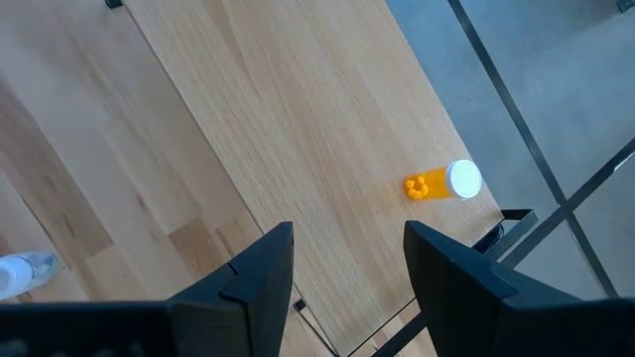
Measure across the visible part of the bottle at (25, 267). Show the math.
True size ≈ 3.1 cm
Opposite edges: (22, 252), (31, 288)
Size in pixels = √((31 − 22)² + (288 − 252)²) = 37 px
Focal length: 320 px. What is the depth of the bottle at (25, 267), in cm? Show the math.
Depth = focal length × true size ÷ size in pixels = 320 × 3.1 ÷ 37 = 26.8 cm
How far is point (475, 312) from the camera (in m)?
0.07
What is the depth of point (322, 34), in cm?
26.3
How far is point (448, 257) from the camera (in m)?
0.08
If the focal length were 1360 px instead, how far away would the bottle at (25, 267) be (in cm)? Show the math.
Depth = focal length × true size ÷ size in pixels = 1360 × 3.1 ÷ 37 = 113.9 cm
